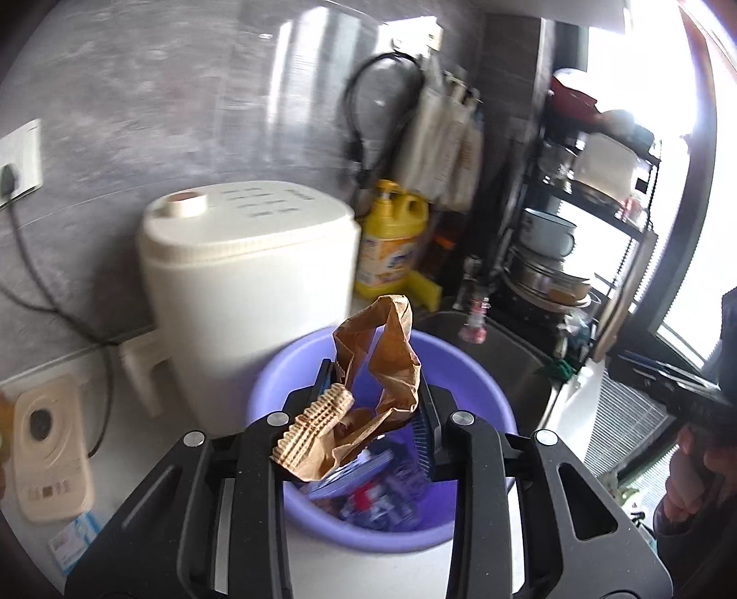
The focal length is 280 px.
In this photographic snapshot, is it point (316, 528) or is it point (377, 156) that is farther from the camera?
point (377, 156)

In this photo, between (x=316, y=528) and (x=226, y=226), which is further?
(x=226, y=226)

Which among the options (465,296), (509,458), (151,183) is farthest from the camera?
(465,296)

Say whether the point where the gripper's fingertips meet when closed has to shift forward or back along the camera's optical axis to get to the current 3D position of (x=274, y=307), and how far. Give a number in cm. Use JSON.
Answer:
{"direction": "forward", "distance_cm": 7.5}

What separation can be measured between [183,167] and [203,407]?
0.292m

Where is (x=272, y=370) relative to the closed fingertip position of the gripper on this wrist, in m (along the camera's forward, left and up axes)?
(0.066, 0.070, -0.020)

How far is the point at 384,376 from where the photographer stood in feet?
0.340

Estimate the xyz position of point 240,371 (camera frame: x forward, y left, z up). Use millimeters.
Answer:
(212, 105, -63)

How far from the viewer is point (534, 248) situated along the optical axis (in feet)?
1.837

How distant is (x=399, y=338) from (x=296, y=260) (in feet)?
0.405

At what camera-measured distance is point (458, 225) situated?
2.138ft

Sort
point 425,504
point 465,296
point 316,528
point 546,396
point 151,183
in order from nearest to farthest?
point 316,528, point 425,504, point 151,183, point 546,396, point 465,296

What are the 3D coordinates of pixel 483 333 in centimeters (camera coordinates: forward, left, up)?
(48.3, -21.1, -6.8)

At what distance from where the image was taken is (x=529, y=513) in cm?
4.6

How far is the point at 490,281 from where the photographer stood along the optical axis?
651 millimetres

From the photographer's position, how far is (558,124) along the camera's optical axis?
429 millimetres

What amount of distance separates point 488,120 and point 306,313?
0.643m

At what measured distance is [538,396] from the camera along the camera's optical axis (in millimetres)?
452

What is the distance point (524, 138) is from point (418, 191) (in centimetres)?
31.5

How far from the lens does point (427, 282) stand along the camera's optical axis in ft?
1.931

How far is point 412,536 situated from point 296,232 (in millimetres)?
207

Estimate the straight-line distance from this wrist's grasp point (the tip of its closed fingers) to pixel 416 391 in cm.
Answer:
4.1

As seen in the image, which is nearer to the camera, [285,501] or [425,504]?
[285,501]

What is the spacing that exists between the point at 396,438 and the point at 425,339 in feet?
0.329

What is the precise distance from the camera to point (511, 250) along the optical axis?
601mm

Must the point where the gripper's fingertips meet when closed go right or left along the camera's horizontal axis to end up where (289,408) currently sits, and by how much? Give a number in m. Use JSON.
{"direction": "left", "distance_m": 0.025}

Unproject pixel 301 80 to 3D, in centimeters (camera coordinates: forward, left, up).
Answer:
(31.8, 9.7, 31.4)
